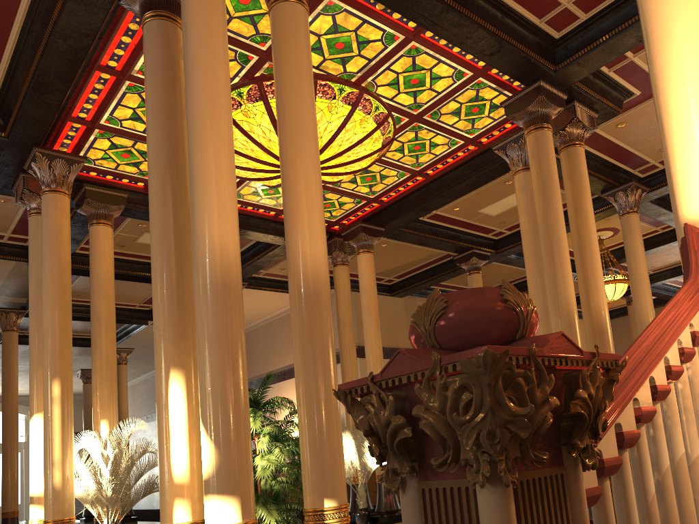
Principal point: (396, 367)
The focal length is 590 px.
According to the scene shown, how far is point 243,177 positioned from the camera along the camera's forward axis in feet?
30.7

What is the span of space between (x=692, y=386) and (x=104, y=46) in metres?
7.28

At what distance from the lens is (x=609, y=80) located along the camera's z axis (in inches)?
331

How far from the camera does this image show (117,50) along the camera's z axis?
6814mm

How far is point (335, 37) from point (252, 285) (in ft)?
29.8

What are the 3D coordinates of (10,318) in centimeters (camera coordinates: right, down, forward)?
(-964, -123, 1481)

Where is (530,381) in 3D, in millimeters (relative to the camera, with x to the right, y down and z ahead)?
(251, 26, 1110)

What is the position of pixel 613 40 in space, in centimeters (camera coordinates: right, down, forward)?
(256, -394, 714)

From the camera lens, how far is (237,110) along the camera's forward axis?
25.5 feet

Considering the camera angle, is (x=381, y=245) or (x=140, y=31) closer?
(x=140, y=31)

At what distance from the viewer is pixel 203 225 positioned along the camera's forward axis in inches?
172

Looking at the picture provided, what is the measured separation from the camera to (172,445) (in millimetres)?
4748

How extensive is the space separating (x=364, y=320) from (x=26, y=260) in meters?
6.95

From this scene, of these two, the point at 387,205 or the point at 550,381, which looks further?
the point at 387,205

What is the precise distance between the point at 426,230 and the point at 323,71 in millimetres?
5751

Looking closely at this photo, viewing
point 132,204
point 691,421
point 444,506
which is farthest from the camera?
point 132,204

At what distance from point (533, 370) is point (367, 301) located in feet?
35.4

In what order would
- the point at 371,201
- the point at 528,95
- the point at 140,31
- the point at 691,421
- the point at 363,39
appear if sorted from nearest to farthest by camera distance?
the point at 691,421 → the point at 140,31 → the point at 363,39 → the point at 528,95 → the point at 371,201

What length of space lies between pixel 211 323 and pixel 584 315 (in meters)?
5.62

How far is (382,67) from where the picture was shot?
7.61 m

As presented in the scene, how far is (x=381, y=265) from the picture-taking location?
15601mm

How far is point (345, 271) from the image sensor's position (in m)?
12.6
